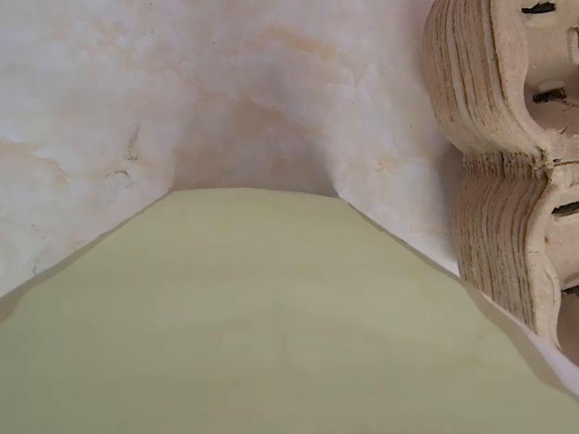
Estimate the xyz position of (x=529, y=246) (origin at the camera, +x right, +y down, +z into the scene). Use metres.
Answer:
(0.113, 0.013, 0.207)

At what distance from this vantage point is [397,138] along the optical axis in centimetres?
32.2

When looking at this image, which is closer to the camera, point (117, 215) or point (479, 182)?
point (479, 182)

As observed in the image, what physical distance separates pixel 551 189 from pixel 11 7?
31.5cm

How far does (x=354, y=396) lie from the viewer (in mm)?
84

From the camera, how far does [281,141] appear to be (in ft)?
1.038

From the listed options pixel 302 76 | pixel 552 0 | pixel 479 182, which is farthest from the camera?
pixel 302 76

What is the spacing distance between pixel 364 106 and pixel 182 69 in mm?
121

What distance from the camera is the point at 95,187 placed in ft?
1.023

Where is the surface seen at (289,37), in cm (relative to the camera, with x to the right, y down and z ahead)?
(0.1, -11.4, 30.7)

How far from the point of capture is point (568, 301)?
0.251 meters

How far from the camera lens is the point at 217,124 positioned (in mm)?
312

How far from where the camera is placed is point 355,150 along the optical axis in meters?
0.321

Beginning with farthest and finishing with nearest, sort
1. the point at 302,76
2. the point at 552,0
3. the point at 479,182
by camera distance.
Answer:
the point at 302,76 > the point at 479,182 > the point at 552,0

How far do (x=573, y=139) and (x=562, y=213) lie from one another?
5.9cm

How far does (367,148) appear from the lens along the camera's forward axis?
321mm

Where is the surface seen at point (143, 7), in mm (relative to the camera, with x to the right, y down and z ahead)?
(-89, -124, 298)

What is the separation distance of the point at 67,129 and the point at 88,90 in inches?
1.00

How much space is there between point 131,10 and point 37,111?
79 mm

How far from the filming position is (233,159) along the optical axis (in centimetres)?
31.6

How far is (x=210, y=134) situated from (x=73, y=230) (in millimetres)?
97

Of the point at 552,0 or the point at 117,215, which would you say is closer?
the point at 552,0
